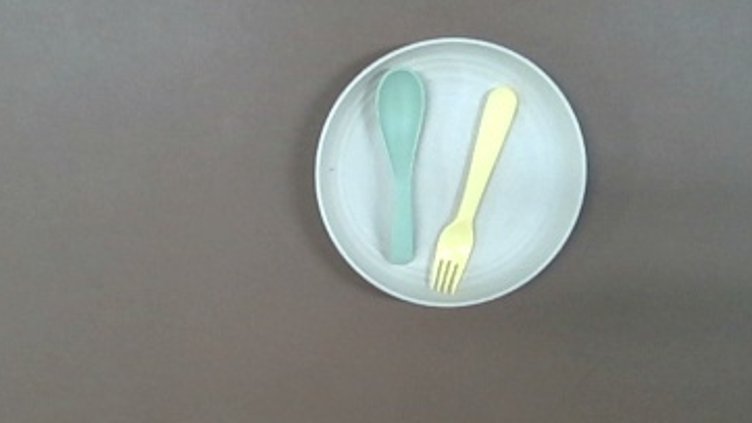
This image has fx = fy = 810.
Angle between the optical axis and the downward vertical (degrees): 9
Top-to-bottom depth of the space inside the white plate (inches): 0.6
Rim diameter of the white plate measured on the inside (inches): 7.4
